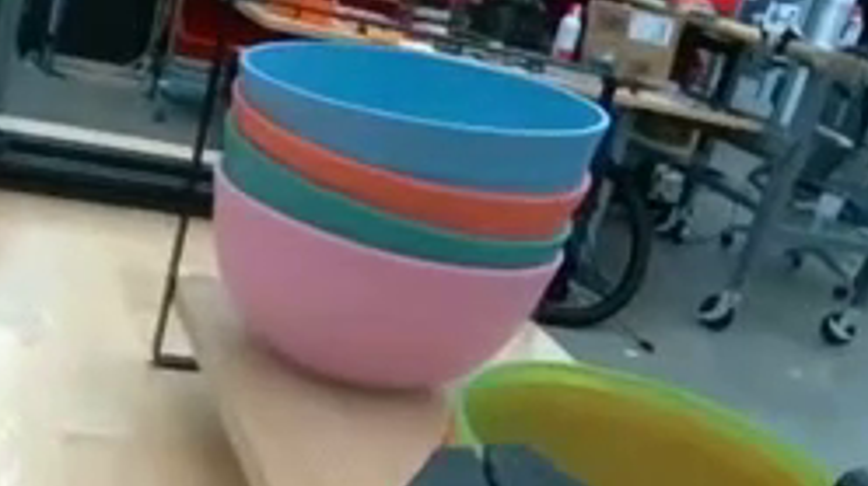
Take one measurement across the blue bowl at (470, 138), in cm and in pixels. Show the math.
Actual size: about 13.2 cm
Opposite edges: (241, 80), (591, 150)
Apparent size = sqrt((591 - 241)^2 + (150 - 80)^2) = 357 px
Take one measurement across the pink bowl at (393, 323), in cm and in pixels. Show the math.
Actual size: about 12.1 cm
Opposite edges: (219, 258), (513, 338)
Apparent size = sqrt((513 - 219)^2 + (338 - 258)^2) = 305 px
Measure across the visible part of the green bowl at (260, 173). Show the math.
Actual size: about 12.8 cm
Opposite edges: (225, 158), (543, 265)
Apparent size = sqrt((543 - 225)^2 + (265 - 158)^2) = 336 px
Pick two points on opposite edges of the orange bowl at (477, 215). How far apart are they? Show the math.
Actual size: about 12.5 cm
Opposite edges: (239, 132), (564, 217)
Apparent size = sqrt((564 - 239)^2 + (217 - 132)^2) = 336 px
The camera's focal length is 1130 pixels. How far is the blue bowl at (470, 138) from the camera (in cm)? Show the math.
Distance = focal length * actual size / apparent size = 1130 * 13.2 / 357 = 41.8 cm
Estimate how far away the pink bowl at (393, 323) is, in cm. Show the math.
Distance = focal length * actual size / apparent size = 1130 * 12.1 / 305 = 44.8 cm
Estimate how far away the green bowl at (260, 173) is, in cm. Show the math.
Distance = focal length * actual size / apparent size = 1130 * 12.8 / 336 = 43.0 cm
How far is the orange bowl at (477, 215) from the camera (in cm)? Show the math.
Distance = focal length * actual size / apparent size = 1130 * 12.5 / 336 = 42.0 cm
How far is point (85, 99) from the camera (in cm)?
441.1
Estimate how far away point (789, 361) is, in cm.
365.1
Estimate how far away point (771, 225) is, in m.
3.883
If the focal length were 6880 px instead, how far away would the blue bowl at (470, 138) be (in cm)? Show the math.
Distance = focal length * actual size / apparent size = 6880 * 13.2 / 357 = 254.4 cm
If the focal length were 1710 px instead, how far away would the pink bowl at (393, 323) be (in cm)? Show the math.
Distance = focal length * actual size / apparent size = 1710 * 12.1 / 305 = 67.8 cm
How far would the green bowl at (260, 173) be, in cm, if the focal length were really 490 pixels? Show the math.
Distance = focal length * actual size / apparent size = 490 * 12.8 / 336 = 18.7 cm
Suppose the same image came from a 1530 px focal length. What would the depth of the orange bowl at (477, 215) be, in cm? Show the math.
Distance = focal length * actual size / apparent size = 1530 * 12.5 / 336 = 56.9 cm
